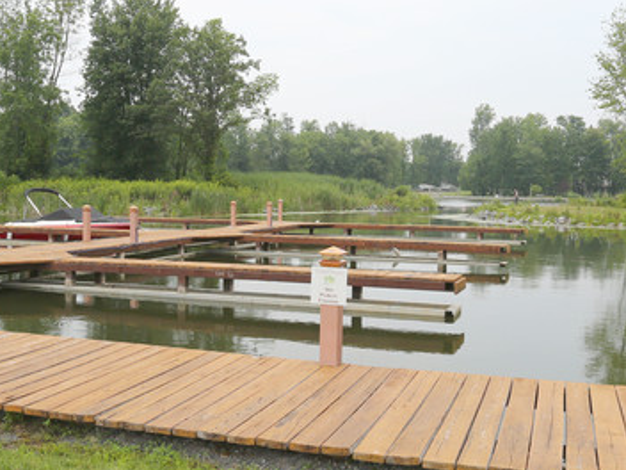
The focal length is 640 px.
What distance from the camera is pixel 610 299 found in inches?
387

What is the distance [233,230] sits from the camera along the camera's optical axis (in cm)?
1658

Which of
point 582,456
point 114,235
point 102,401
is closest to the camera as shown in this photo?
point 582,456

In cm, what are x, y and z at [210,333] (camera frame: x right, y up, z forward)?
(-122, -119, 761)

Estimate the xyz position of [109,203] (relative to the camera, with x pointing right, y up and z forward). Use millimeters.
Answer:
(-8500, 1278, 26804)

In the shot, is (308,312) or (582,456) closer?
(582,456)

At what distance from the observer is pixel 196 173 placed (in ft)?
133

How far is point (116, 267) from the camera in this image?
374 inches

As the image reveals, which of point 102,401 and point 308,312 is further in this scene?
point 308,312

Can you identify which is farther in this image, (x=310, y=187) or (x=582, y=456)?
(x=310, y=187)

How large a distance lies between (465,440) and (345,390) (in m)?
1.04

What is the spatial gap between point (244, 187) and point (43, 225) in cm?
1902

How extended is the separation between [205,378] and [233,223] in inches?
566

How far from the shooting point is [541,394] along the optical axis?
3.97m

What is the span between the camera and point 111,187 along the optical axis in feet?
99.0

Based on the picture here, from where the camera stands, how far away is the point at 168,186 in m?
29.2

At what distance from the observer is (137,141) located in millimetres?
40204

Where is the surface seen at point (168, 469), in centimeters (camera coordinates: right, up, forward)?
(-73, -117, 317)

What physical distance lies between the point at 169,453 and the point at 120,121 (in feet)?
126

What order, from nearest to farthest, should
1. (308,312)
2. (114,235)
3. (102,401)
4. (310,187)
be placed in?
(102,401)
(308,312)
(114,235)
(310,187)

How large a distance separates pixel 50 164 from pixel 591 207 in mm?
32116

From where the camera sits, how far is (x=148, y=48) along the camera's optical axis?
40.4 meters

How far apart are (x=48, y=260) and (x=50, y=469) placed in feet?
24.7
